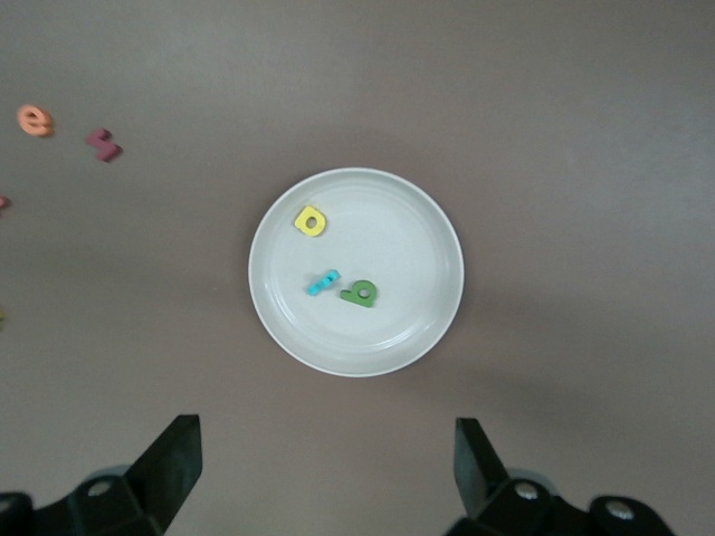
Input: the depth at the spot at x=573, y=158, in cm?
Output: 38.8
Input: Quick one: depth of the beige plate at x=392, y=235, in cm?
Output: 40.8
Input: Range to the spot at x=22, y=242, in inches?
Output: 17.2
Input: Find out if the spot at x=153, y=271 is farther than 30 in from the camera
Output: No.
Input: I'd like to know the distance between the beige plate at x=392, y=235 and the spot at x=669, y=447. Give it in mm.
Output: 365
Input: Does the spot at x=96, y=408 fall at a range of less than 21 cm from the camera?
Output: No.
